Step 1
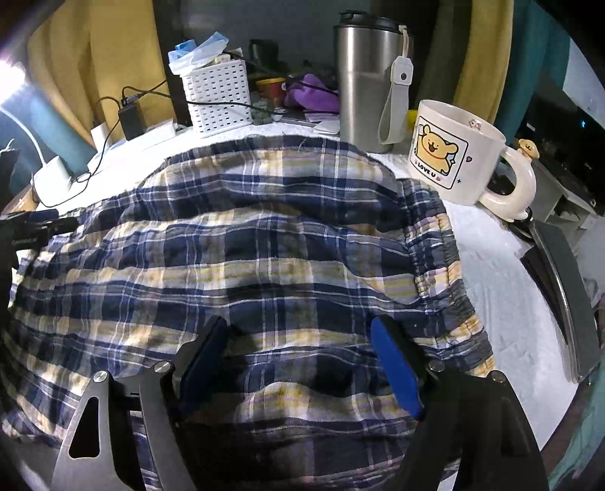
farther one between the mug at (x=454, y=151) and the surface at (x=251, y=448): the mug at (x=454, y=151)
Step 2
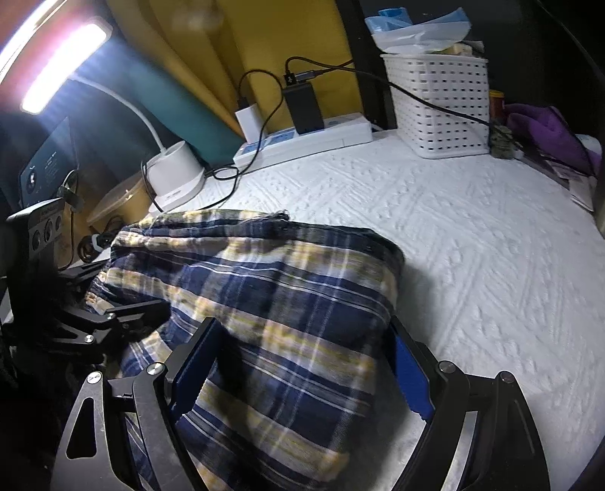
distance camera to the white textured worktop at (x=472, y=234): 130 mm
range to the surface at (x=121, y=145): 304 mm
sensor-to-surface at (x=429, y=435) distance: 42 mm
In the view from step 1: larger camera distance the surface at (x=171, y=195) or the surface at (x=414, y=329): the surface at (x=171, y=195)
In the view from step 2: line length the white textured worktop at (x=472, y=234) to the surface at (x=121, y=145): 529 mm
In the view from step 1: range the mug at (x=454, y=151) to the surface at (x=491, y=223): 83 mm
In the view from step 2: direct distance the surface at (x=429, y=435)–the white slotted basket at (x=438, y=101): 239 mm
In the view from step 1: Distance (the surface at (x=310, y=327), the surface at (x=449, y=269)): 78 mm
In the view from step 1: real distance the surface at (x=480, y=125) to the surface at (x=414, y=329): 242 mm
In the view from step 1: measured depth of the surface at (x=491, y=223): 172 mm
